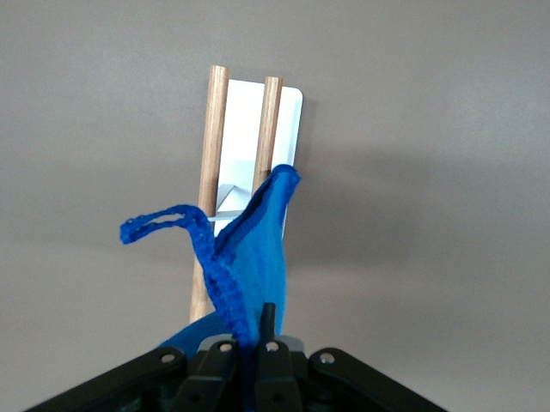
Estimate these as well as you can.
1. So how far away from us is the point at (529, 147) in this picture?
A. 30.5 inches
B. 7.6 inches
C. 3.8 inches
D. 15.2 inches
D.
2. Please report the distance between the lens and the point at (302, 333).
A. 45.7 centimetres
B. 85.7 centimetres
A.
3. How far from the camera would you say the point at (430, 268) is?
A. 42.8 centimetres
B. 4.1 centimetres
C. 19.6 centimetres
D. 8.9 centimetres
A.
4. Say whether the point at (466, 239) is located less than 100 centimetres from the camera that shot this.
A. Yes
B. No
A.
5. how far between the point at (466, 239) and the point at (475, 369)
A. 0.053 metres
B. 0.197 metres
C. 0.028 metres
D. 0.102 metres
B.
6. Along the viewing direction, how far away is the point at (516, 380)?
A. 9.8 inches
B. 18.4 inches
B.
